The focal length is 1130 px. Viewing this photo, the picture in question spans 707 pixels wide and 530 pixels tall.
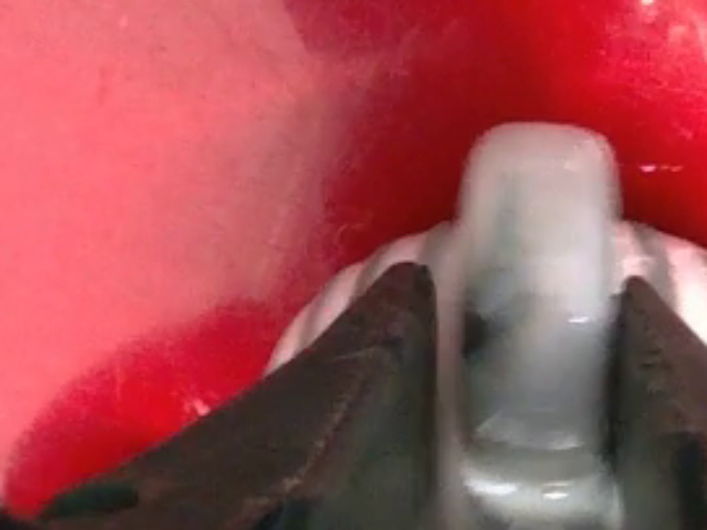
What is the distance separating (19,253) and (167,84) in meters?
0.056

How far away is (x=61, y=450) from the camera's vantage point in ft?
0.896

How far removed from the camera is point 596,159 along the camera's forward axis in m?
0.138

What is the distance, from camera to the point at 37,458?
0.277m

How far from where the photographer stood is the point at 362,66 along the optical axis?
183mm

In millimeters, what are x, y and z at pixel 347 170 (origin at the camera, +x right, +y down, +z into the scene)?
(0, -17, 199)

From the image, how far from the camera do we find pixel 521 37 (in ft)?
0.569

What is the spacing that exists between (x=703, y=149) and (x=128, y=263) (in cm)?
11.1

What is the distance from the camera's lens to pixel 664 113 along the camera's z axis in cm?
17.8

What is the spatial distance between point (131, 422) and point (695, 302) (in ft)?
0.481

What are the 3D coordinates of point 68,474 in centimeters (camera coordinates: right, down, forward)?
(-6.4, 4.7, 28.0)

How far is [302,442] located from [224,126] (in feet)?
0.378

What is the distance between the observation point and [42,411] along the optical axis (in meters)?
0.264

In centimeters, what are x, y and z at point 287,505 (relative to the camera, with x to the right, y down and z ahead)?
(-0.4, 1.5, 7.4)

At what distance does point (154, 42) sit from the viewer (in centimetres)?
18.7

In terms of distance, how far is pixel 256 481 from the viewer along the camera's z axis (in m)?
0.081
